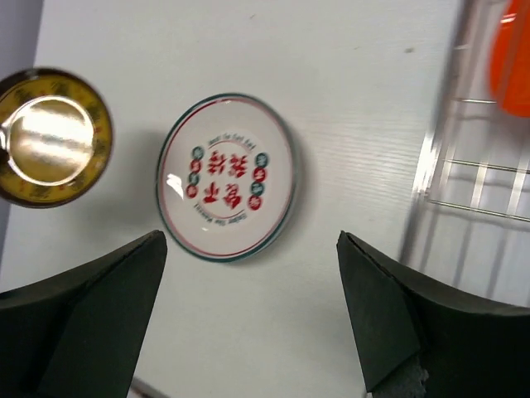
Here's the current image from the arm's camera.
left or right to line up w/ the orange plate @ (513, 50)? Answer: Right
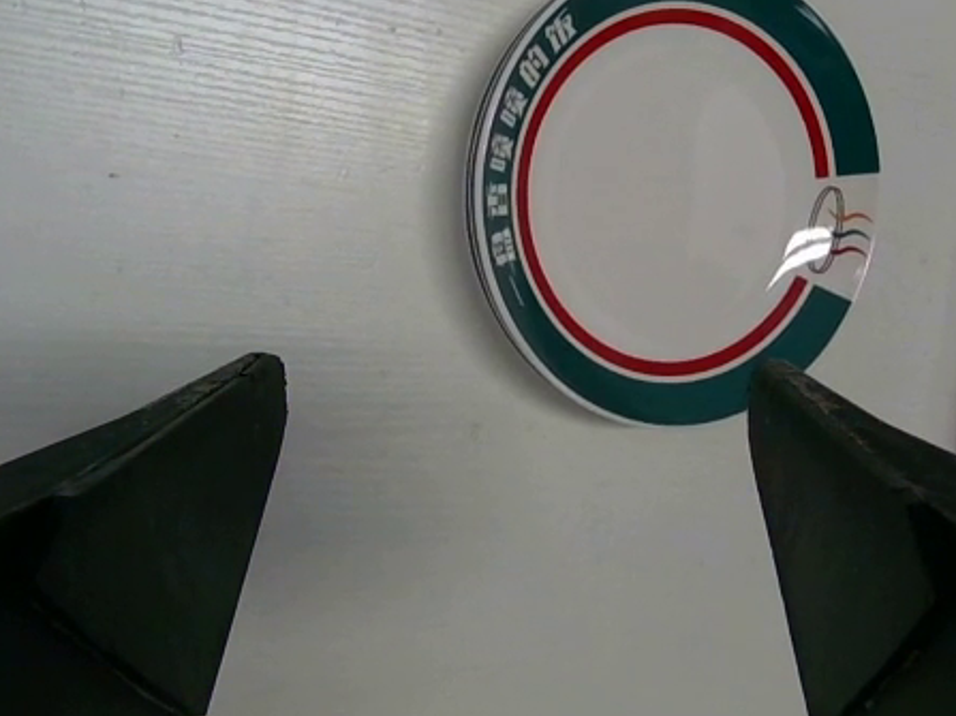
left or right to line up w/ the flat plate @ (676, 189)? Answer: Right
